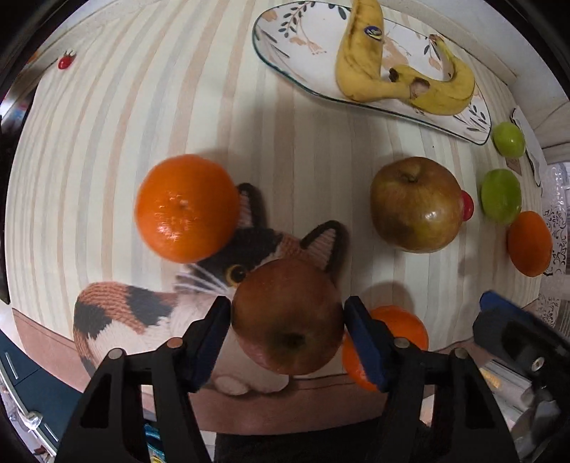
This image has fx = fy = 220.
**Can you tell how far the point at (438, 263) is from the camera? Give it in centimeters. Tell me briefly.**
Maybe 16.1 centimeters.

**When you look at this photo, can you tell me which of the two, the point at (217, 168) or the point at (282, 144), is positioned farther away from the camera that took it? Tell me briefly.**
The point at (282, 144).

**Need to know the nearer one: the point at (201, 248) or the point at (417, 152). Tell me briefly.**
The point at (201, 248) sits closer.

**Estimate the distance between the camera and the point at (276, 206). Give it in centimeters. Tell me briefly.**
About 14.7 centimeters from the camera.

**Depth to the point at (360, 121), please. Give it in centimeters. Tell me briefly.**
15.1 centimeters.

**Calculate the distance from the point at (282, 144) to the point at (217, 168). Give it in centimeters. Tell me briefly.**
Just about 5.8 centimeters.

